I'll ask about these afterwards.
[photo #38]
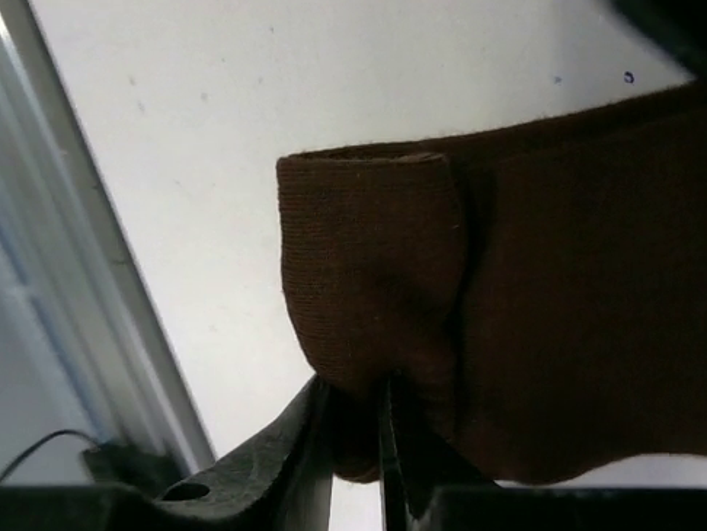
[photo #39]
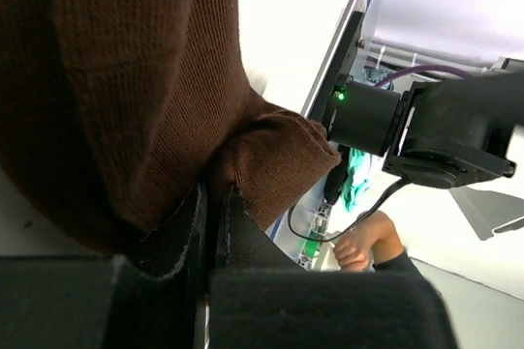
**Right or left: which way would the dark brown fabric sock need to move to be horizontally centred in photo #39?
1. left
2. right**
2

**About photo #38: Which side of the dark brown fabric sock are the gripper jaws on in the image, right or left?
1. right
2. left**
2

